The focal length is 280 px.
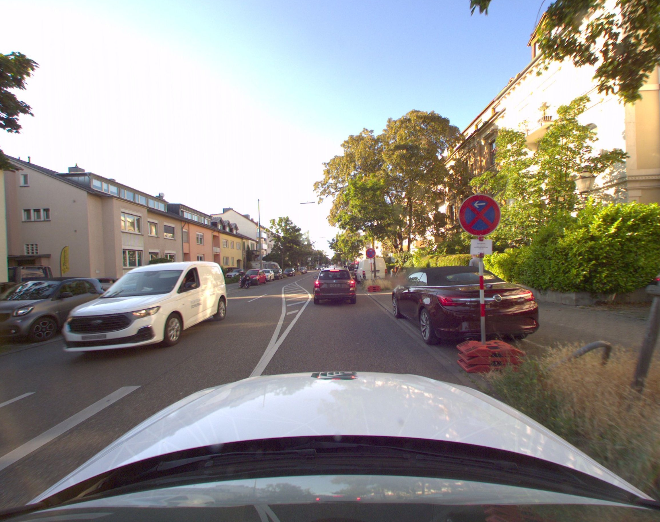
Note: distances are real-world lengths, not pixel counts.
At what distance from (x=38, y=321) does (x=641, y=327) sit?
1083 cm

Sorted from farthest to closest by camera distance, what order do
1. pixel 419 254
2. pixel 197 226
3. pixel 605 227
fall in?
pixel 197 226 > pixel 419 254 > pixel 605 227

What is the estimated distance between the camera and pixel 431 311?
5.02 meters

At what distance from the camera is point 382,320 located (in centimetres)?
767

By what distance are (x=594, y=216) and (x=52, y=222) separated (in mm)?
31752

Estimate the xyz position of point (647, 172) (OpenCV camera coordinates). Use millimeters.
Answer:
(13720, -3763, 12094)

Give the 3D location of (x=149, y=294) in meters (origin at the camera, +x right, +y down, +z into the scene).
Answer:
(-4.02, 0.74, 6.18)

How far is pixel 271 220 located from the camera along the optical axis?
136 ft

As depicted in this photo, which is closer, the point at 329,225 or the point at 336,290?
the point at 336,290

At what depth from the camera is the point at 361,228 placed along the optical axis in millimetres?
19498

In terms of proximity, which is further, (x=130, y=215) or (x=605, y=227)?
(x=130, y=215)

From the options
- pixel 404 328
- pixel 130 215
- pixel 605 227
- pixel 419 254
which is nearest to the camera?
pixel 404 328

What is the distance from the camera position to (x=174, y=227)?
109 feet

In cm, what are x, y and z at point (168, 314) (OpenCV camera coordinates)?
(-331, 109, 568)

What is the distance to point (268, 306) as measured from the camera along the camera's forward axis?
36.1ft

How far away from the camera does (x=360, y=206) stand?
17015mm

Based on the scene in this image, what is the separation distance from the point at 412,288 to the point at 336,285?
13.9 ft

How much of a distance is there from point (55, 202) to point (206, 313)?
23.4m

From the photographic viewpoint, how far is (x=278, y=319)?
810cm

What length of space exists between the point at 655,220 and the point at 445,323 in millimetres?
7804

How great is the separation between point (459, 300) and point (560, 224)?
21.3 ft

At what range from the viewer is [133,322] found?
5.46 metres
